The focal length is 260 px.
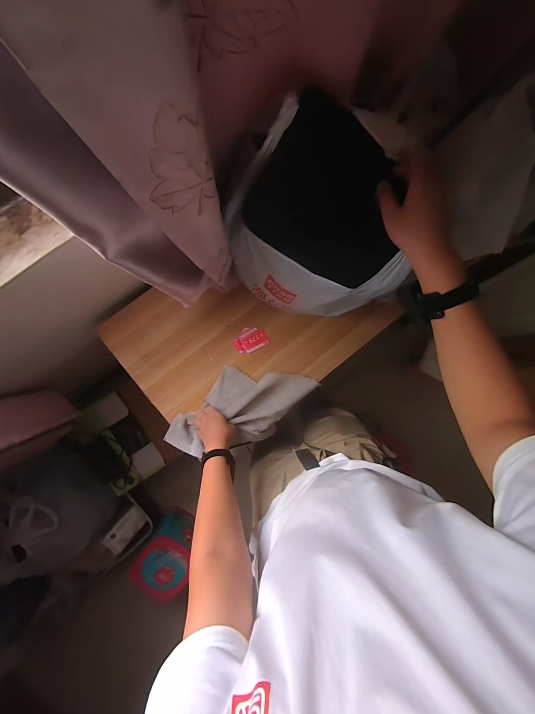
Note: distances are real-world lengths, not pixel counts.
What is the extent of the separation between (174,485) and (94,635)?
2.587 ft

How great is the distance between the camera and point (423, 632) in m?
0.197

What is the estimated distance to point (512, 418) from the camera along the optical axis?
321mm

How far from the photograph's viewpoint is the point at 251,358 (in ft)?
2.427

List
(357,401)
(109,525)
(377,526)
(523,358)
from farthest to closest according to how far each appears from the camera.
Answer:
(523,358) → (109,525) → (357,401) → (377,526)

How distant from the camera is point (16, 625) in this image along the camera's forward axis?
1.055 m

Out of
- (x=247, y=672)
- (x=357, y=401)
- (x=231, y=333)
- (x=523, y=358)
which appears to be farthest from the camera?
(x=523, y=358)

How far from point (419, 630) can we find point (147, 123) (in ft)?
1.434

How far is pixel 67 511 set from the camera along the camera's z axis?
3.209 ft

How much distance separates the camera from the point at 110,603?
1261mm

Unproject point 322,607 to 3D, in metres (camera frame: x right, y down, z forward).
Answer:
(0.050, 0.231, 0.241)

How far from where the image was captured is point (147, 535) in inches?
48.43

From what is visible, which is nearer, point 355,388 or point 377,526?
point 377,526

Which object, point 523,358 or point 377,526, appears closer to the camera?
point 377,526

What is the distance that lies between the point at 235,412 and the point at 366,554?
18.80 inches

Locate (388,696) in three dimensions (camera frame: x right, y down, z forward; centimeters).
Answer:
(8.1, 22.8, 17.6)

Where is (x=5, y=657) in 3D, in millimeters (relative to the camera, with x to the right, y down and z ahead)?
(-1074, 1229, 1074)

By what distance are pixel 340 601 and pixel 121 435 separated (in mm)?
1396

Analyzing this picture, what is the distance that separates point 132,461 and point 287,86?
1296 mm

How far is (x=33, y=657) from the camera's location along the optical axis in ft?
3.795

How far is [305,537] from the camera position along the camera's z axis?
328 mm

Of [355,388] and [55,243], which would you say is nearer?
[55,243]

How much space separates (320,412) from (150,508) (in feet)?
3.098
